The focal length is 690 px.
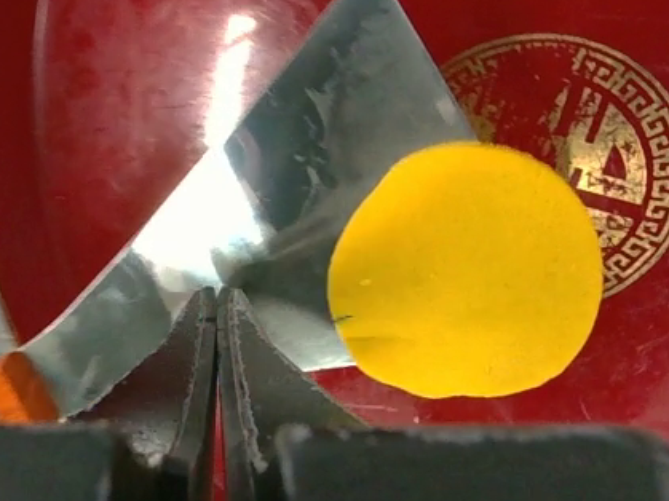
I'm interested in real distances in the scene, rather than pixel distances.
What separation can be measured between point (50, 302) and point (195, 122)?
0.076 m

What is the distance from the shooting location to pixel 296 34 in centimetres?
17.6

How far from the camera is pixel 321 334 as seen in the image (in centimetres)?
15.2

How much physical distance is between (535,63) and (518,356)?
72mm

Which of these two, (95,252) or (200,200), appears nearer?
(200,200)

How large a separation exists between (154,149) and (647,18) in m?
0.127

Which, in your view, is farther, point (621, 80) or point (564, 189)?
point (621, 80)

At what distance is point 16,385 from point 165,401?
0.345 ft

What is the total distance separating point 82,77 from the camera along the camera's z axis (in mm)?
191

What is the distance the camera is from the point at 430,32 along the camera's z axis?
170mm

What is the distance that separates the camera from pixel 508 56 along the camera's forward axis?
169 millimetres

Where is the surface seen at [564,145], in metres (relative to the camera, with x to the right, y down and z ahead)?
(0.054, -0.025, 0.174)

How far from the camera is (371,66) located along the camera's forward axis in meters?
0.144

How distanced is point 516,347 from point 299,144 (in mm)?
59

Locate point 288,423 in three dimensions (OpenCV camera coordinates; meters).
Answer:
(-0.006, 0.020, 0.080)

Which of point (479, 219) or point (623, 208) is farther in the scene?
point (623, 208)

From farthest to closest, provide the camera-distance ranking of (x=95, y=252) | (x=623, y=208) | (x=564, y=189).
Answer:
(x=95, y=252) > (x=623, y=208) > (x=564, y=189)

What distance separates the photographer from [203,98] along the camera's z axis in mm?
187

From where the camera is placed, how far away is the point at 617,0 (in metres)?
0.161

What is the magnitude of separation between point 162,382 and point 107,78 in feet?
0.417

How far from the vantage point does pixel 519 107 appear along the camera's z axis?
0.566 feet

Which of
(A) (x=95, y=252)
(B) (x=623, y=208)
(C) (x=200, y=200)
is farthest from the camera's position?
(A) (x=95, y=252)

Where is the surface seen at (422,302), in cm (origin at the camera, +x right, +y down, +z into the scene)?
(1.6, 1.0, 13.7)
